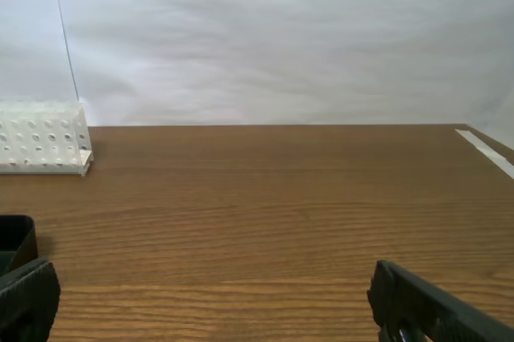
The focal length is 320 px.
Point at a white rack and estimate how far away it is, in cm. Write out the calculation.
Position in the image: (11, 137)
Edge pixels: (15, 102), (15, 173)
Span in the image = 173 - 102 = 71 px
Physical span ≈ 9.8 cm
Distance = focal length · physical span / span in the image = 320 · 9.8 / 71 = 44.2 cm
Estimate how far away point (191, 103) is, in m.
0.607
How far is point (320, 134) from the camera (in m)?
0.601
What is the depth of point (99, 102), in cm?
59.3
